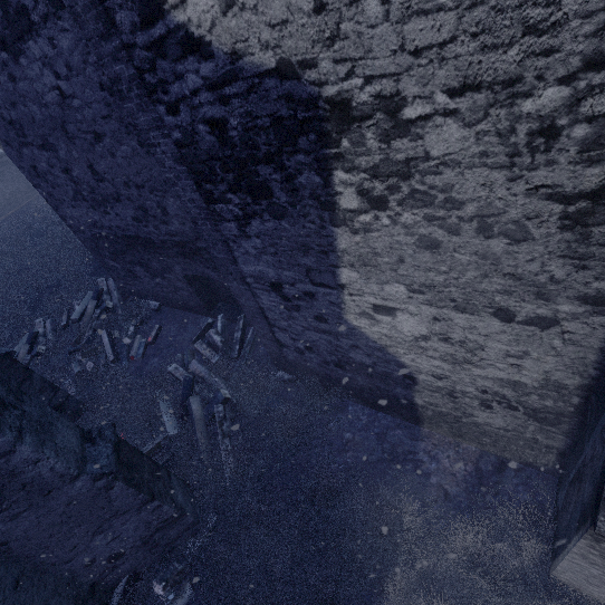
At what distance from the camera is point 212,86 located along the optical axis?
2.76m

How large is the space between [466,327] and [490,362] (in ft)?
1.59

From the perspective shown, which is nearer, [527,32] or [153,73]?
[527,32]

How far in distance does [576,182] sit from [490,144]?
0.50 metres

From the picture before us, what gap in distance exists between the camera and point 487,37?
70.8 inches

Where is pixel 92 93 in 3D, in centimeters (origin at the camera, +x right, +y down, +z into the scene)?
(-277, -275, 451)

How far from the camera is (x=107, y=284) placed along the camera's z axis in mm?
10645

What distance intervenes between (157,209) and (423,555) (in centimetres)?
601

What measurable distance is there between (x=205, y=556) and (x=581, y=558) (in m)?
4.19

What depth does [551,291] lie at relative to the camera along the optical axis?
2.64 metres

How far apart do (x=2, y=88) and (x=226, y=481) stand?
7074 millimetres

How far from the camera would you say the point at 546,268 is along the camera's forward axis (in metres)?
2.53

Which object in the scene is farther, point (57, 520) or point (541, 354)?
point (57, 520)

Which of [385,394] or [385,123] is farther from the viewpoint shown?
[385,394]

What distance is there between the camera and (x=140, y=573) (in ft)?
14.9

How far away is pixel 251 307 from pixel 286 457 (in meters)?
2.34

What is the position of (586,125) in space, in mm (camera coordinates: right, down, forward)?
(1413, -886, 1871)

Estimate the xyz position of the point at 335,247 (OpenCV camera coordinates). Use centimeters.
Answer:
(30, -52, 340)

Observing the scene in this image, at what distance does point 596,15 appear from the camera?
159 centimetres

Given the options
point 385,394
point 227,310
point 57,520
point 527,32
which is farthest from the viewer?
point 227,310

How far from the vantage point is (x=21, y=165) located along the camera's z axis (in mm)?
7236

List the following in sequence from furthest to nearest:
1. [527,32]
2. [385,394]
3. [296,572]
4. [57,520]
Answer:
[385,394] > [296,572] > [57,520] > [527,32]

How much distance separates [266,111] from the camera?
8.82 feet
